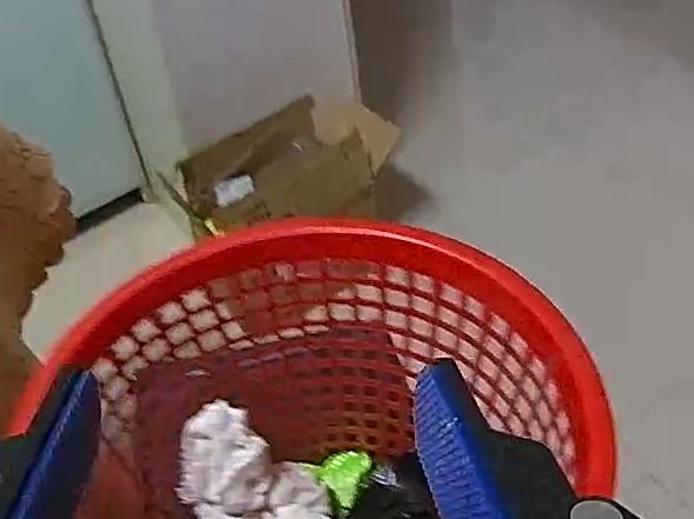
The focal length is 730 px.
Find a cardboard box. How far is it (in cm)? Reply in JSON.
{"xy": [299, 159], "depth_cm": 107.5}
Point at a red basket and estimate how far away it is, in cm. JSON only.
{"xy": [312, 324], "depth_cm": 32.1}
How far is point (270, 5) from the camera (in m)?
1.032
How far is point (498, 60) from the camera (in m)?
1.635
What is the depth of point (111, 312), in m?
0.280
